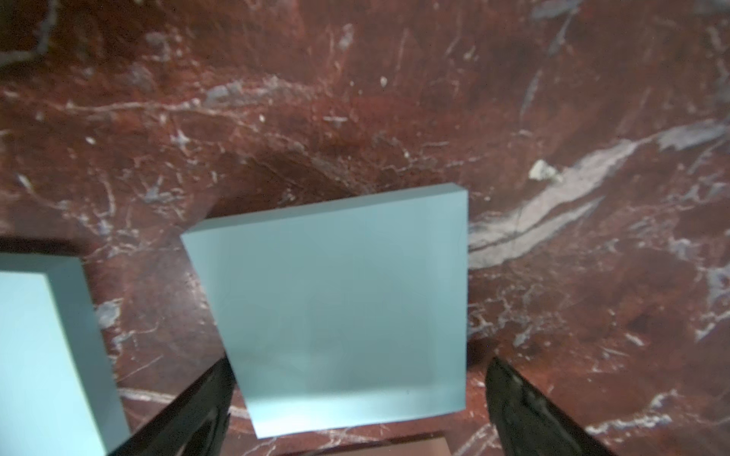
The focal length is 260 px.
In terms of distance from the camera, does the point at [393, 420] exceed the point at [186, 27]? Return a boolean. true
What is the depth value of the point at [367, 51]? 6.7 cm
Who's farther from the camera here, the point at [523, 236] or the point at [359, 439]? the point at [359, 439]
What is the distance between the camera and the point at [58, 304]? 7.6 cm
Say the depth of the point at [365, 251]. 7.3 cm
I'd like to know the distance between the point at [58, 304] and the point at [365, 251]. 9.2 cm
